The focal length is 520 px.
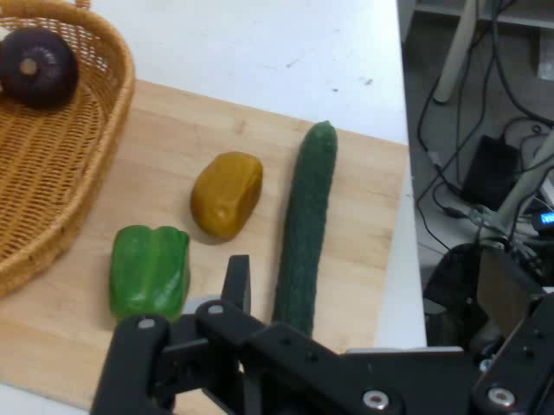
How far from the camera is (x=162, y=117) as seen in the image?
59.5 centimetres

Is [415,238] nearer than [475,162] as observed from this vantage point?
Yes

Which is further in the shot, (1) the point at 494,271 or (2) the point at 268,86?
(2) the point at 268,86

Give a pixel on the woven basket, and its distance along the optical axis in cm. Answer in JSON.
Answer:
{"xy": [60, 164], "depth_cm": 54.0}

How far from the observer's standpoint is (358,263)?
503 mm

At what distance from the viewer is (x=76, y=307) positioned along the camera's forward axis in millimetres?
459

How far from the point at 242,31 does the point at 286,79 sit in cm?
10.8

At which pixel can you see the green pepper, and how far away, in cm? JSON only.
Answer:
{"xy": [149, 271], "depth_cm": 41.7}

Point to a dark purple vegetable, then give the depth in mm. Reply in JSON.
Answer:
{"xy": [37, 67], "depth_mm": 532}

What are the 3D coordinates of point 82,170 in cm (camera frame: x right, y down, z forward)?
(-19.8, -3.7, 53.4)

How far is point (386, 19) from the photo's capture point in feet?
2.468

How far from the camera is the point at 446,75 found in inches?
56.38

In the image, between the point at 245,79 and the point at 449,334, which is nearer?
the point at 245,79

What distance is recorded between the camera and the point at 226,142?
0.580 m

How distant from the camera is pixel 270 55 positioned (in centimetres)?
68.8

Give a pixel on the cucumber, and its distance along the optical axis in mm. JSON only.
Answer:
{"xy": [305, 227], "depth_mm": 477}

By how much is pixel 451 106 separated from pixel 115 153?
3.944 feet

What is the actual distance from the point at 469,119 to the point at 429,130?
13.3 cm

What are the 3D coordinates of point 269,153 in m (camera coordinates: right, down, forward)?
(-0.009, -0.059, 0.574)

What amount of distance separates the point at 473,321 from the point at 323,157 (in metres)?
0.596

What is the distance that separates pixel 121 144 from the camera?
22.34 inches
